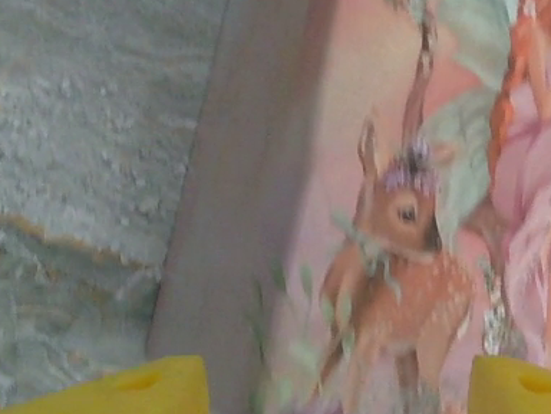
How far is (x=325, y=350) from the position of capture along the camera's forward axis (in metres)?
0.122

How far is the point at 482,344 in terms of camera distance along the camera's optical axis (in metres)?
0.146

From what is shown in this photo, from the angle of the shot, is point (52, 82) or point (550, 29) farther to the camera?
point (52, 82)

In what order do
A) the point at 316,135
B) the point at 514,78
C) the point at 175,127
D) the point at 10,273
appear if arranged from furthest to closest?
1. the point at 175,127
2. the point at 10,273
3. the point at 514,78
4. the point at 316,135

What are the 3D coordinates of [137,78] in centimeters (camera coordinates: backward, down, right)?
(-18.8, -4.2, -4.5)

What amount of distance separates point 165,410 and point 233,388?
46 mm

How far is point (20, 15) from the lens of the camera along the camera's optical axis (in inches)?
6.77

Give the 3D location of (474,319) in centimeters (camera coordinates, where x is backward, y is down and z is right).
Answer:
(-14.4, 2.9, 5.2)

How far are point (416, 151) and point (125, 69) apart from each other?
0.104m

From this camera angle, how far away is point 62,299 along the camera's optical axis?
0.181 metres

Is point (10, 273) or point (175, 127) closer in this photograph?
point (10, 273)

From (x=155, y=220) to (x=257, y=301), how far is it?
0.081 m

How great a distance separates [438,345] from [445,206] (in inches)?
1.36

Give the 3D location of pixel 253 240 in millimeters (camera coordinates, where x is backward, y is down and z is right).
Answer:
(-130, 8, -5)

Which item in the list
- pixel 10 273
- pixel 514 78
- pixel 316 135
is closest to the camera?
pixel 316 135

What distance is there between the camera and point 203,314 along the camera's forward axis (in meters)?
0.148

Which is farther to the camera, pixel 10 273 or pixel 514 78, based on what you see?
pixel 10 273

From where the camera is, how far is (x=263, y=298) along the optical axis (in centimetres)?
11.9

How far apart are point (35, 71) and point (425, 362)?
5.50 inches

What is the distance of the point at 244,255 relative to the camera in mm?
132

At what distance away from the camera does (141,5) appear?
0.188m

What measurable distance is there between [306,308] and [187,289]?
0.055 metres

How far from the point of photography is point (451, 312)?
14.0 centimetres
